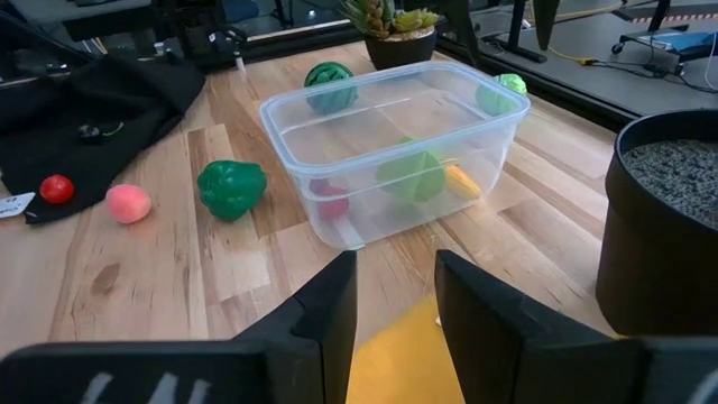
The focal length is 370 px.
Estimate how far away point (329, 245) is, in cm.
27.0
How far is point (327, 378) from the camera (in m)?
0.063
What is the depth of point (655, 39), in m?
2.578
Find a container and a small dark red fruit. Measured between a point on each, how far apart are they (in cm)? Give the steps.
Container: at (415, 125), depth ~ 35.7 cm
Small dark red fruit: at (56, 186), depth ~ 33.1 cm
Offset in the image plane ~ 33.6 cm
Depth offset = 35.7 - 33.1 = 2.6 cm
Distance = sqrt(offset in the image plane**2 + depth offset**2) = sqrt(33.6**2 + 2.6**2) = 33.7 cm
